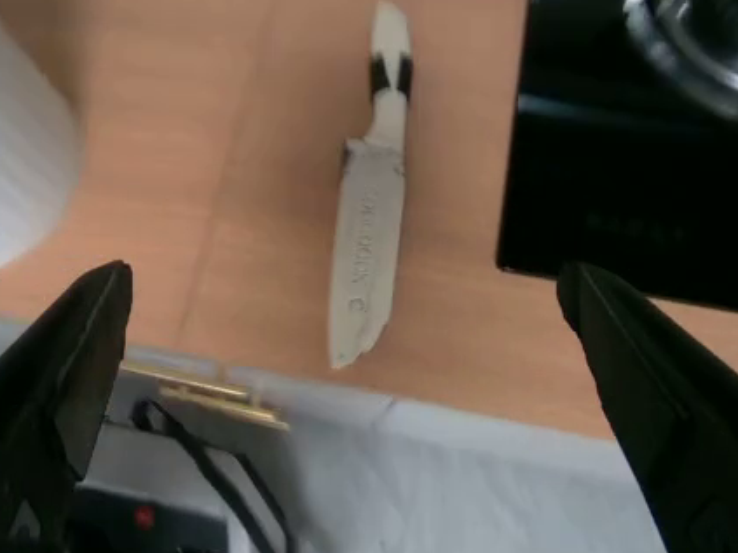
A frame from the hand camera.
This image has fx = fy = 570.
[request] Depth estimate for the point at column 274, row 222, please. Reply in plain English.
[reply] The point at column 274, row 222 has a depth from the camera of 16.3 in.
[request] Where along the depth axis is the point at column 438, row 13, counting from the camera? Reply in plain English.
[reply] The scene depth at the point at column 438, row 13 is 18.9 in.
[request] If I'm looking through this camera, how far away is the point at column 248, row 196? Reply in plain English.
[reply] The estimated depth of the point at column 248, row 196 from the camera is 16.5 in.
